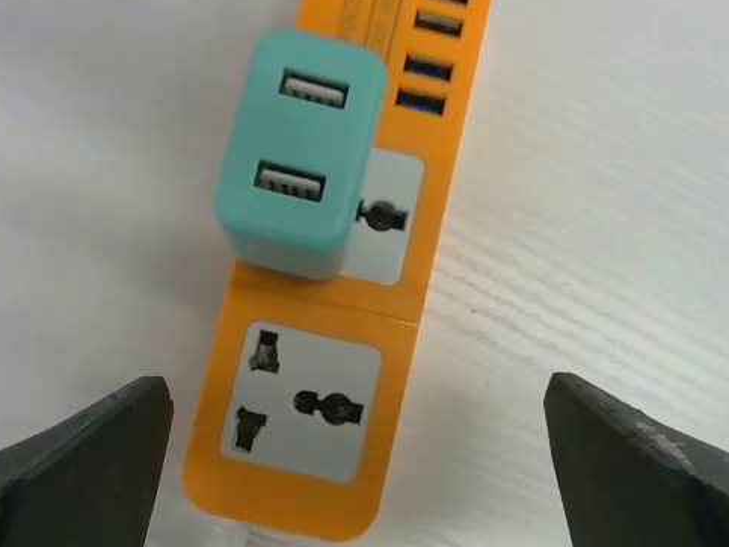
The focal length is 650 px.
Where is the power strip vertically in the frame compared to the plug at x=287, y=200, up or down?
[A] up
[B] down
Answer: B
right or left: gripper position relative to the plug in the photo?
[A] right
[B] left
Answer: A
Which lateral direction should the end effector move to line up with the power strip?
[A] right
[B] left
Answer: B
